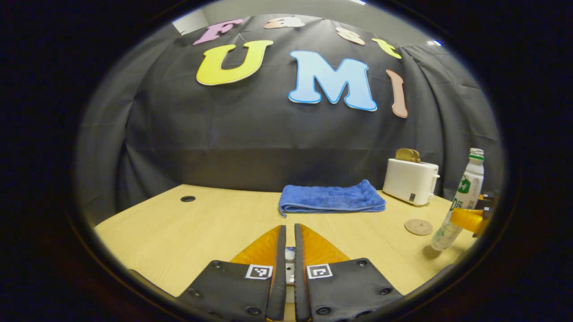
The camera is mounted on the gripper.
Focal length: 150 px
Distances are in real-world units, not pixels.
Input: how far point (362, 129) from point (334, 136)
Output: About 138 mm.
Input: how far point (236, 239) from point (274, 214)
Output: About 149 mm.
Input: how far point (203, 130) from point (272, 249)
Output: About 544 mm.
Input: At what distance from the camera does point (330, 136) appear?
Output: About 511 mm.
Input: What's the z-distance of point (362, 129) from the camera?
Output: About 511 mm.
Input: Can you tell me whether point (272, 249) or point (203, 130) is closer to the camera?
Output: Point (272, 249).
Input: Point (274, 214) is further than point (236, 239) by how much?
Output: About 129 mm.
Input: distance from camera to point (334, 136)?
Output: About 512 mm.
